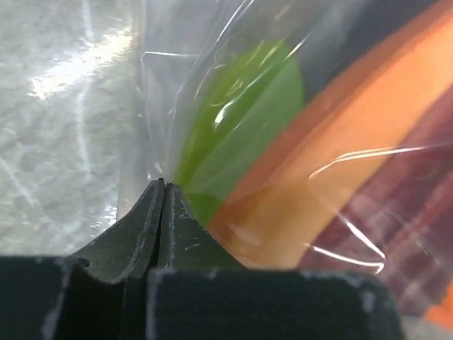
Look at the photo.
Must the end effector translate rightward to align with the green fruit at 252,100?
Yes.

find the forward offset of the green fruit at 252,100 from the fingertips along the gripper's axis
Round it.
6 cm.

